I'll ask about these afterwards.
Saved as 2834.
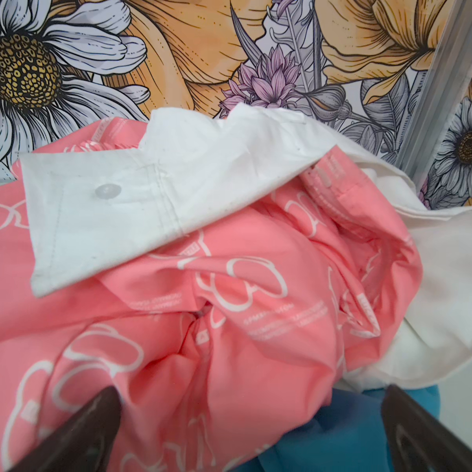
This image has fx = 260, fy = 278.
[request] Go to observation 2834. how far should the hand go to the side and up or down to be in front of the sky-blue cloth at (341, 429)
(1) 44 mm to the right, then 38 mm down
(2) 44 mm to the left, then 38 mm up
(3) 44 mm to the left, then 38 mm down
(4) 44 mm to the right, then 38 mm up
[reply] (1)
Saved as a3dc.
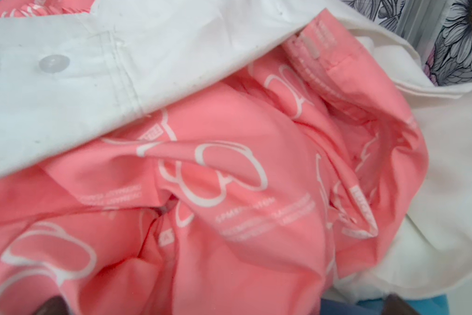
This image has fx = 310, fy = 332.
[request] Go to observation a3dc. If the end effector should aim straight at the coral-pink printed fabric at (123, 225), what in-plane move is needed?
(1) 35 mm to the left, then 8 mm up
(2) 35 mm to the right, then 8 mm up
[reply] (1)
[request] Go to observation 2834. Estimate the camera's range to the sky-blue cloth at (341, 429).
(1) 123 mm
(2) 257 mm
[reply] (1)
